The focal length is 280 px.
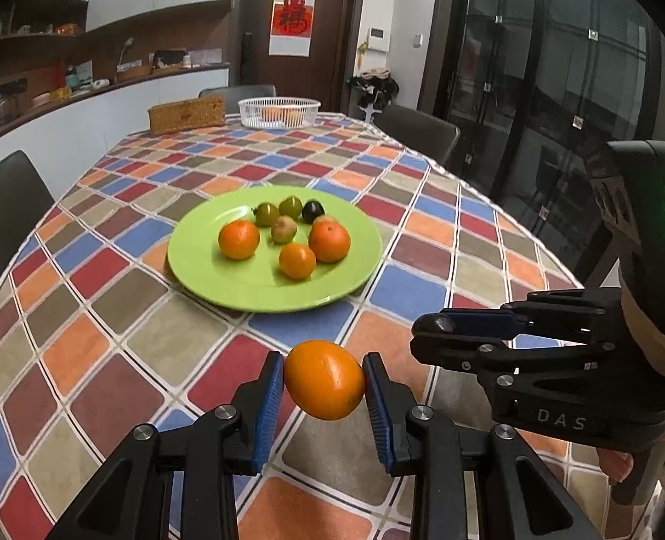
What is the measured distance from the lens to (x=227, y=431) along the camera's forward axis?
6.8cm

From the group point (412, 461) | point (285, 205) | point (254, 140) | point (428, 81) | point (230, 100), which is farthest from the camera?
point (428, 81)

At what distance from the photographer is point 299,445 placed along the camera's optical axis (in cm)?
14.6

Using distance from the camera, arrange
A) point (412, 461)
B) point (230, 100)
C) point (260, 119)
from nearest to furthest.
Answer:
point (412, 461) → point (260, 119) → point (230, 100)

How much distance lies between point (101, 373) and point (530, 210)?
1611 millimetres

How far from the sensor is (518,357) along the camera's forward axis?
98mm

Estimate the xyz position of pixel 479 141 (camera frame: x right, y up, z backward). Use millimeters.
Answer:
(898, 797, -1434)

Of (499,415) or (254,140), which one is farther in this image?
(254,140)

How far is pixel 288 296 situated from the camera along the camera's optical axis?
0.220 metres

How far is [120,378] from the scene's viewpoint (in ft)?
0.507

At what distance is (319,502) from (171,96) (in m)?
2.044

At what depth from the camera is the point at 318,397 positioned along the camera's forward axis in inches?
3.93

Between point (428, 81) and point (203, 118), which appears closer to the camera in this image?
point (203, 118)

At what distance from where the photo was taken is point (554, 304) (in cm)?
13.3

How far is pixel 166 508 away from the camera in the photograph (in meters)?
0.047

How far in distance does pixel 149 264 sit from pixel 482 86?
186.4cm

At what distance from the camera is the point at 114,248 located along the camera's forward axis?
0.265 metres

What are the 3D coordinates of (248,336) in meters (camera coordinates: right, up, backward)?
(-0.064, -0.050, -0.205)

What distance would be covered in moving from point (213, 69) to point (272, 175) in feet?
5.281

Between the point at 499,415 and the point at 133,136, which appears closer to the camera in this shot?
the point at 499,415

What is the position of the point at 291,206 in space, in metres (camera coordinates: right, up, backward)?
(-0.047, 0.073, -0.315)

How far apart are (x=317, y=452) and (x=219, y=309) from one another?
13.9 centimetres

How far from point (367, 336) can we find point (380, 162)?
0.463 m
